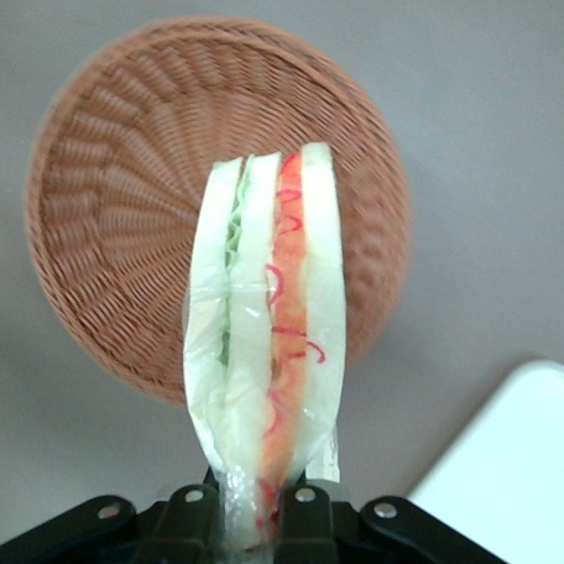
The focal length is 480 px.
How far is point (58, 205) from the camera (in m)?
0.38
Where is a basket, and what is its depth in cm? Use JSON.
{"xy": [123, 222], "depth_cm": 40.5}
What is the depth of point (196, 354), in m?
0.15
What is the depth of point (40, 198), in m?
0.36
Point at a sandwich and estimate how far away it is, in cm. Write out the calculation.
Pixel: (266, 359)
Edge pixels: (184, 347), (345, 347)
Size in pixels = 345 - 184 = 161 px
Actual size: about 5.2 cm
Depth = focal length * actual size / size in pixels = 480 * 5.2 / 161 = 15.5 cm
